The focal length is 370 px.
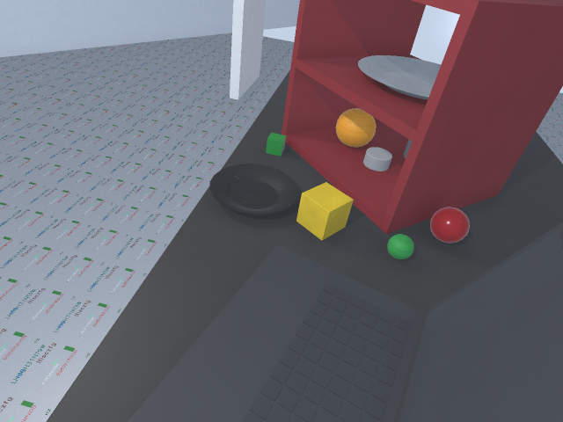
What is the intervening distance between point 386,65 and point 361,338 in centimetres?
51.6

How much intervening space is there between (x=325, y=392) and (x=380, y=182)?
418 mm

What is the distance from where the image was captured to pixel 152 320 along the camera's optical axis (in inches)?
16.38

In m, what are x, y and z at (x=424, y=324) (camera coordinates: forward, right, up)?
(0.435, 0.168, -0.134)

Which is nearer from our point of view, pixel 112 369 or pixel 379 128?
pixel 112 369

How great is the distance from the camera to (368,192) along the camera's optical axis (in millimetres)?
652

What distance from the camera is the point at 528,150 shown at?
3.037 feet

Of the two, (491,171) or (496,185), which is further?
(496,185)

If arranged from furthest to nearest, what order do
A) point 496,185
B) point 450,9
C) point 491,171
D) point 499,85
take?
point 496,185, point 491,171, point 499,85, point 450,9

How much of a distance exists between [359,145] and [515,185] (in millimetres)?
340

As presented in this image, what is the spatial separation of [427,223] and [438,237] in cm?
5.4

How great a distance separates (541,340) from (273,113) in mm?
755

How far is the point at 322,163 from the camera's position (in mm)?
710

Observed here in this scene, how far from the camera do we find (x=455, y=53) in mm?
426

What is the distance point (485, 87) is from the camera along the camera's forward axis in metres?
0.490

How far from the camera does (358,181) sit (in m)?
0.676

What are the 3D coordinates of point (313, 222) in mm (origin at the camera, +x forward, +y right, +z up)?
(558, 48, -18)

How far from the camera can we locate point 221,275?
480mm

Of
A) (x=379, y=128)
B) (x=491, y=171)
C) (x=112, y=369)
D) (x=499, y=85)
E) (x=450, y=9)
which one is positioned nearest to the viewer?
(x=112, y=369)

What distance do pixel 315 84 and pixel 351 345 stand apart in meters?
0.530

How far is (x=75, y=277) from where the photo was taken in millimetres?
1446

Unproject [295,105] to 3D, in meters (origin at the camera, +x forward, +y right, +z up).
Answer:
(0.756, 0.028, 0.215)
